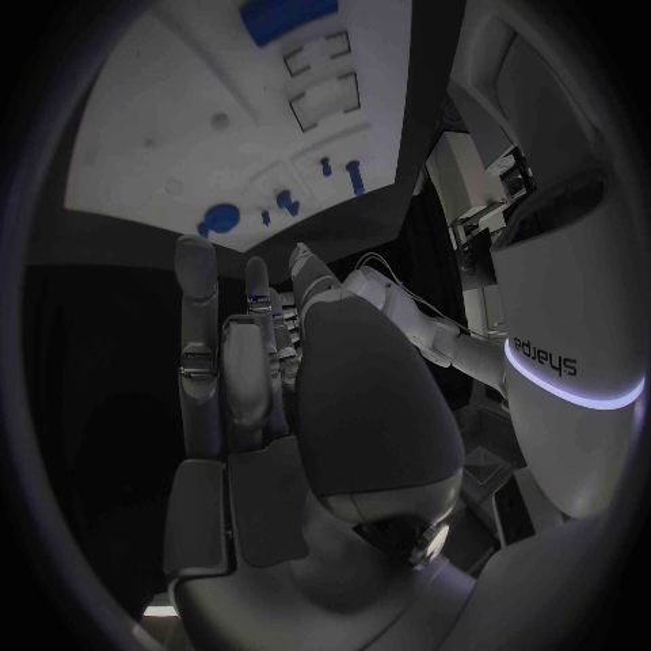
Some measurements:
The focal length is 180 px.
> So how far away from us is the point at column 368, row 273 in this picture (cm)? Just the number.
44.6
> depth check: the point at column 345, row 246 vs the point at column 429, row 191, which is farther
point at column 429, row 191
> Which has the lower depth value, the point at column 426, row 194 or the point at column 163, row 236?
point at column 163, row 236
> How far does the point at column 469, row 297 lie from the point of view of this shot (cm)? Just the number.
260.9
